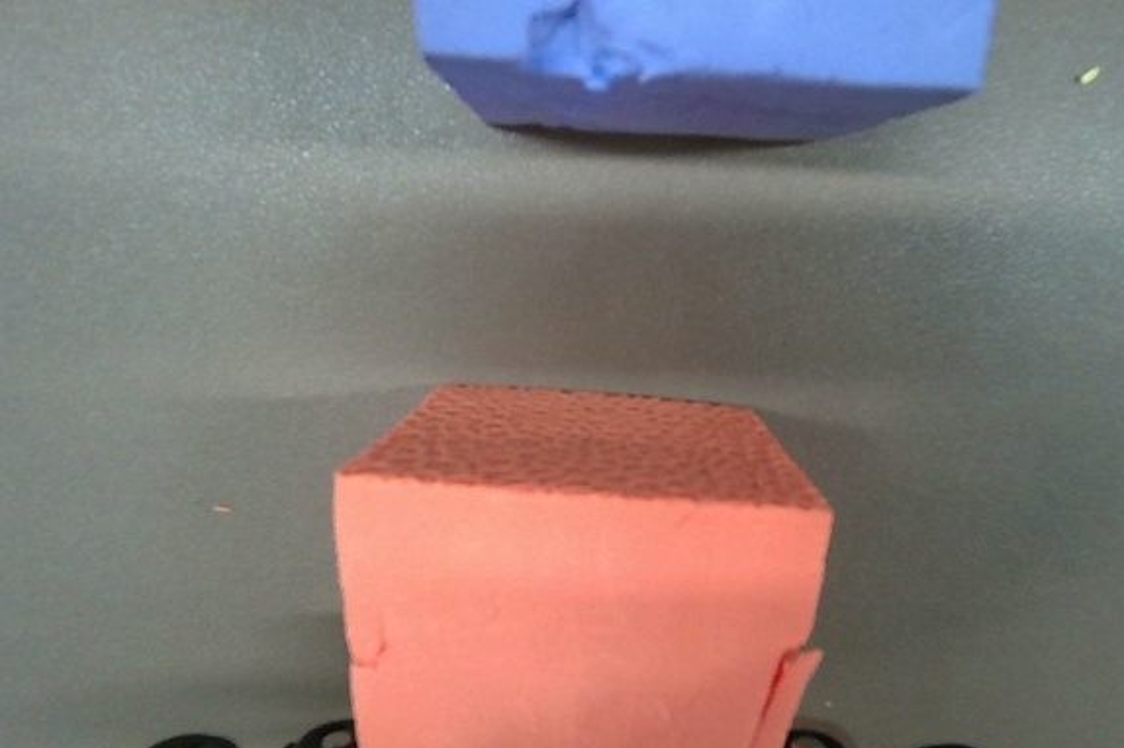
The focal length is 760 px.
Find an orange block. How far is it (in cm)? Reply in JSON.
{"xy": [580, 574], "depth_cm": 9.5}
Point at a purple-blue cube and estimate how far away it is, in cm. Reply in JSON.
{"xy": [694, 36], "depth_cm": 8.1}
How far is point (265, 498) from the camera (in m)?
0.150
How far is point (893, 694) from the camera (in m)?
0.170
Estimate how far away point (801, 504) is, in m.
0.097
